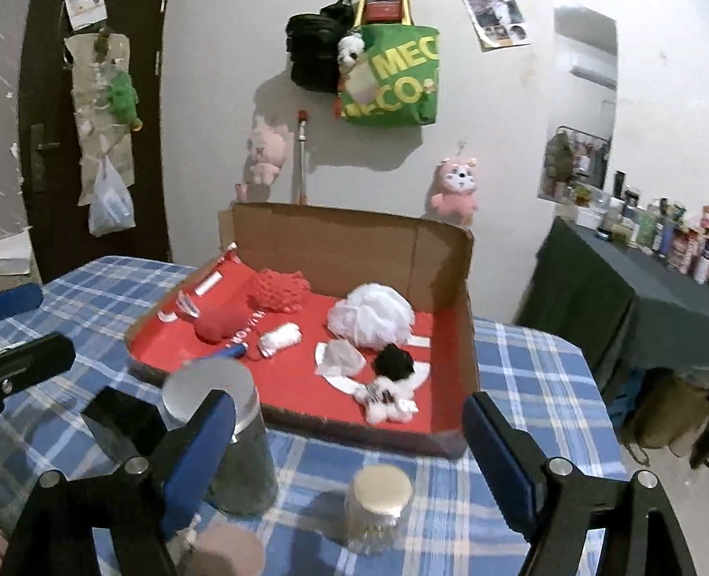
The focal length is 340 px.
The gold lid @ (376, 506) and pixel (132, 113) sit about 62.8 inches from each other.
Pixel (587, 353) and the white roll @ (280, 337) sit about 32.3 inches from each other.
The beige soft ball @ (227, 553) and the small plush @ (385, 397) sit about 8.2 inches from each other.
